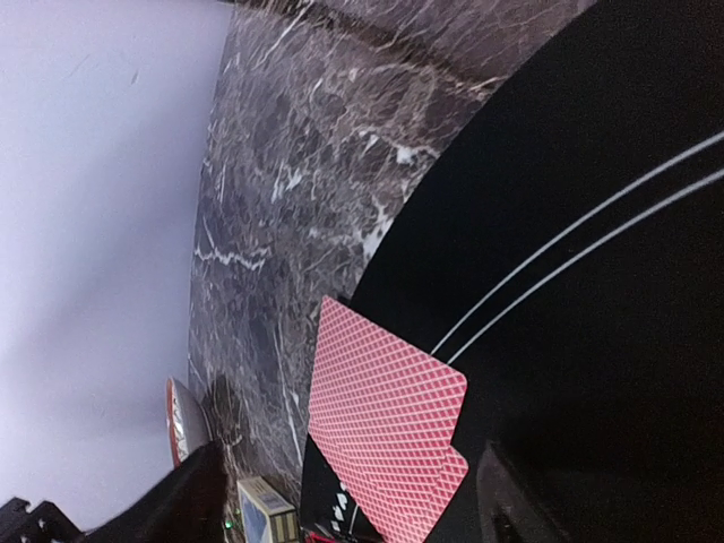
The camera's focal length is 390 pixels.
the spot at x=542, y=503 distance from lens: 62 millimeters
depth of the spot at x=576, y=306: 80 millimeters
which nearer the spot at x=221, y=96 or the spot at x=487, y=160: the spot at x=487, y=160
